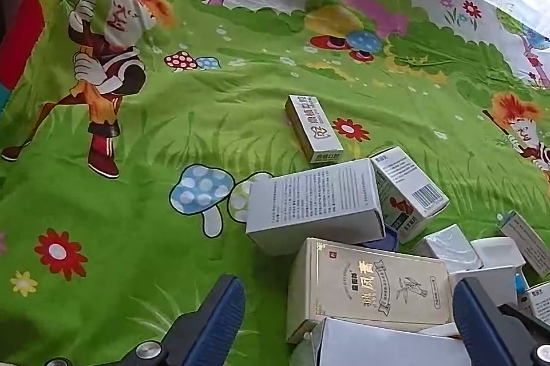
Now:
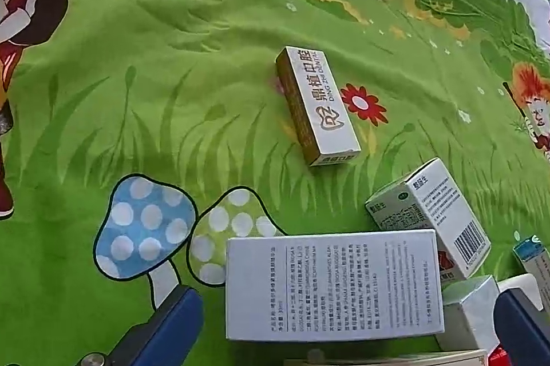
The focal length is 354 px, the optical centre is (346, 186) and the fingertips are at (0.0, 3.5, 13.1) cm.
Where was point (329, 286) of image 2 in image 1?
[306, 194]
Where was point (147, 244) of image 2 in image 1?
[203, 196]
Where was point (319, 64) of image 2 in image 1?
[312, 103]
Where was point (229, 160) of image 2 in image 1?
[255, 158]
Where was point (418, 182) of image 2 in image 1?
[379, 158]
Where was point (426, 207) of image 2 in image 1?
[386, 172]
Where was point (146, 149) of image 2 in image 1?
[203, 152]
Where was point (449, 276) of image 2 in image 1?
[413, 219]
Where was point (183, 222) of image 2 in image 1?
[225, 187]
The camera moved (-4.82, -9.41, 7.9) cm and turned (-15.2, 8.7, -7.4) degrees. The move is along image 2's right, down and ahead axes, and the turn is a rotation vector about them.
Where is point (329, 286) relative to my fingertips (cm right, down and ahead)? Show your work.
In image 1: (306, 194)
Lens distortion: small
Corrected for the turn = (306, 194) rotated by (15.2, -8.7, 7.4) degrees = (253, 88)
Disparity in y = 88 - 286 = -198 px
Pixels from centre = 88 - 186 = -98 px
Depth = (focal length * move down - pixels from centre * move ahead) / disparity = (354 * (-9.41) - (-98) * 7.9) / (-198) = (-3331.14 - (-774.2)) / (-198) = -2556.94 / (-198) = 12.9 cm
Right of the camera = (x - centre x) * depth / focal length = (329 - 346) * 12.9 / 354 = -0.6 cm
Down from the camera = (y - centre y) * depth / focal length = (286 - 186) * 12.9 / 354 = 3.6 cm
From the fingertips = (right, down, depth) - fingertips = (-0.6, 3.6, 12.9) - (0.0, 3.5, 13.1) = (-0.6, 0.1, -0.2) cm
Would closing now pinch that exact spot? yes
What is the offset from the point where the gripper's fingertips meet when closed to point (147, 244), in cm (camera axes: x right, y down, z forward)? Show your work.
In image 1: (203, 196)
Lens distortion: significant, but it mostly cancels in the depth
Corrected for the turn = (203, 196) rotated by (15.2, -8.7, 7.4) degrees = (135, 73)
Disparity in y = 73 - 244 = -171 px
Pixels from centre = 73 - 186 = -113 px
Depth = (focal length * move down - pixels from centre * move ahead) / disparity = (354 * (-9.41) - (-113) * 7.9) / (-171) = (-3331.14 - (-892.7)) / (-171) = -2438.44 / (-171) = 14.3 cm
Right of the camera ≈ -9.2 cm
Down from the camera ≈ 2.7 cm
From the fingertips = (right, down, depth) - fingertips = (-9.2, 2.7, 14.3) - (0.0, 3.5, 13.1) = (-9.2, -0.8, 1.2) cm
Would closing now pinch that exact spot? no
